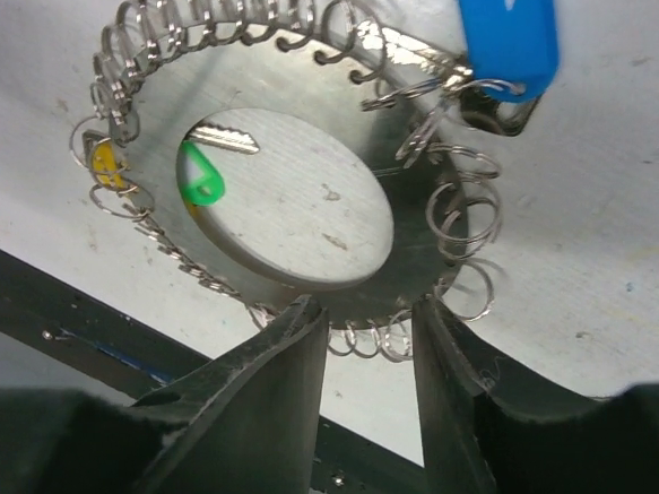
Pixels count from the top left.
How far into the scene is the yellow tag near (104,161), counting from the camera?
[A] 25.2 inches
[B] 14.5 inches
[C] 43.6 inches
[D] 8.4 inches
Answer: [D] 8.4 inches
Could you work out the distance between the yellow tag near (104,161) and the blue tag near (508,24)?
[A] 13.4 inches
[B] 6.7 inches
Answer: [B] 6.7 inches
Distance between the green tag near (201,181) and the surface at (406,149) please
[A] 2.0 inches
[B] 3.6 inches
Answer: [B] 3.6 inches
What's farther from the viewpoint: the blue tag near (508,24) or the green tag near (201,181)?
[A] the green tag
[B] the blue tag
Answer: [A] the green tag
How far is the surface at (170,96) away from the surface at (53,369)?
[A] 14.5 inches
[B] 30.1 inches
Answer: [A] 14.5 inches
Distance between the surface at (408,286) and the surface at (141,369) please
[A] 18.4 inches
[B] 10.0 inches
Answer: [B] 10.0 inches
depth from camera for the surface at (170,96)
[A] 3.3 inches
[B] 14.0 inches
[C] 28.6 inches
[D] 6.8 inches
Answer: [D] 6.8 inches
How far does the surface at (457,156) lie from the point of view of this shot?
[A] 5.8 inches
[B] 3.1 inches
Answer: [A] 5.8 inches
